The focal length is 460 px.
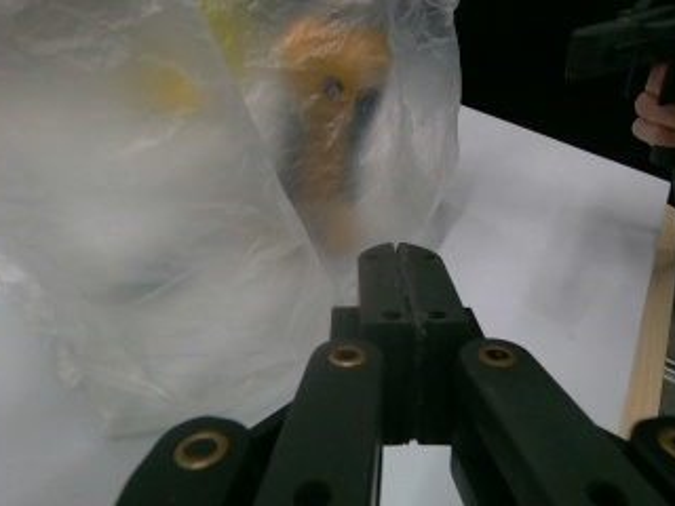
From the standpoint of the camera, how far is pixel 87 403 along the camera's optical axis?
0.208m

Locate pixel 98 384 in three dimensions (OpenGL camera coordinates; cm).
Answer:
(-10.5, -5.8, -20.4)

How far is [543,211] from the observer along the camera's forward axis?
39.8cm

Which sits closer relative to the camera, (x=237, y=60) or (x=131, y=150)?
(x=131, y=150)

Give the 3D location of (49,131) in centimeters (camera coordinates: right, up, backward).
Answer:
(-7.7, 3.2, -12.4)

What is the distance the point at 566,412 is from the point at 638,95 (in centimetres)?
32.6

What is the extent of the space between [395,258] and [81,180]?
0.092 m

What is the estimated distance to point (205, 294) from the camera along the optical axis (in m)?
0.180

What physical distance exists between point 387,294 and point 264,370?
14.0 centimetres

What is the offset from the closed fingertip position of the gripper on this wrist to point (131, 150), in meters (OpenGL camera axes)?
(-0.074, 0.038, -0.023)

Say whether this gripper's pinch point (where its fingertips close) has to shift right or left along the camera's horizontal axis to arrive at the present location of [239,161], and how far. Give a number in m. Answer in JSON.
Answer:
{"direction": "left", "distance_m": 0.047}

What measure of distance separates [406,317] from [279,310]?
128 mm

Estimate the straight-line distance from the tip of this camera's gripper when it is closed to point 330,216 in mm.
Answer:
167

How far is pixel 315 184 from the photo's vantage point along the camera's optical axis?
259 mm

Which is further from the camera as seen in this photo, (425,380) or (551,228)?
(551,228)

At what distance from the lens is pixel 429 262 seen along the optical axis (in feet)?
0.355

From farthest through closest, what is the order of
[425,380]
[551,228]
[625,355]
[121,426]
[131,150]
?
[551,228] → [625,355] → [121,426] → [131,150] → [425,380]

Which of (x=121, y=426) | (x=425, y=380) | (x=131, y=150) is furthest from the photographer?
(x=121, y=426)

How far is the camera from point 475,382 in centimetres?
6.5

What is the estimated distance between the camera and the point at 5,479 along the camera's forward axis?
0.589 ft

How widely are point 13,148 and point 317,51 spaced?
0.481 feet

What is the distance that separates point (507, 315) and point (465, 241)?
0.078 metres

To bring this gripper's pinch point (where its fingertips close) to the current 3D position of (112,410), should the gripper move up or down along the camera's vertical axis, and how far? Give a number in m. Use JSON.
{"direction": "down", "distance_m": 0.061}

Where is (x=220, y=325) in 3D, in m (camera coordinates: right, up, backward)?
(-0.048, -0.030, -0.191)

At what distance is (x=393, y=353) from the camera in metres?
0.080

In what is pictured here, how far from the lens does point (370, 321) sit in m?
0.081
